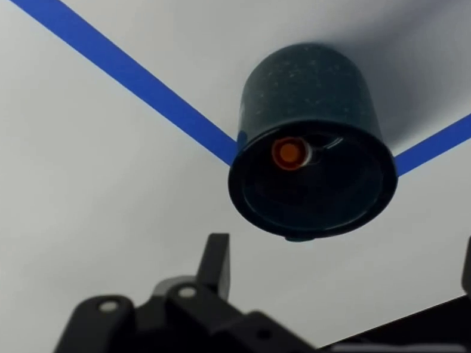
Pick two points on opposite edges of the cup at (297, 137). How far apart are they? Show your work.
Actual size ≈ 13.3 cm
Opposite edges: (267, 56), (333, 235)
Size in the image = √((333 − 267)² + (235 − 56)²) = 191 px
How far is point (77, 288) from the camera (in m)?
0.553
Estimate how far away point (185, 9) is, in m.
0.289
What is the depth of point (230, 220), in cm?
44.9
